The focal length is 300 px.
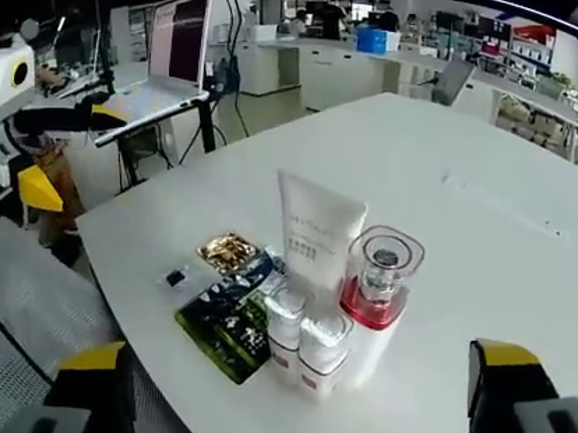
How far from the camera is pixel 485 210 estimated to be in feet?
1.449

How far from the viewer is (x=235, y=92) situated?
3620 millimetres

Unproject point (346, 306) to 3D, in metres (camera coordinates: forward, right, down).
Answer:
(0.171, 0.035, 0.055)

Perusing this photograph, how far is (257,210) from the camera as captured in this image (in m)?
0.456

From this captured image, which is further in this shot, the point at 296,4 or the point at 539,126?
the point at 296,4

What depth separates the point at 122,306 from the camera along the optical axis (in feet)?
1.010

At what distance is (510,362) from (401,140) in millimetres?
683

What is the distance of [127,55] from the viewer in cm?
392.4

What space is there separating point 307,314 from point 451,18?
5.652 metres

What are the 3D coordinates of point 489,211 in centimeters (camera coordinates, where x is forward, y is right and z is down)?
(43.9, 35.7, -0.8)

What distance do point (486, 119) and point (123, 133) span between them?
92.52 inches

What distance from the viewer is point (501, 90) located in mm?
1629

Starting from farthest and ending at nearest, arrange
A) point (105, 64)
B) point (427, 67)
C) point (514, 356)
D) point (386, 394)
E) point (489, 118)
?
point (427, 67), point (489, 118), point (105, 64), point (386, 394), point (514, 356)

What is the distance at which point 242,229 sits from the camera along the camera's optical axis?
421mm

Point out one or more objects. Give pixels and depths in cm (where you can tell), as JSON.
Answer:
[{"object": "white table", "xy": [514, 285], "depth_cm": 30.6}, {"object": "white tube", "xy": [314, 236], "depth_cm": 17.6}, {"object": "red band", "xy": [373, 310]}]

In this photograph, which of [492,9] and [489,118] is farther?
[492,9]

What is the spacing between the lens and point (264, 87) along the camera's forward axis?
346.3 cm
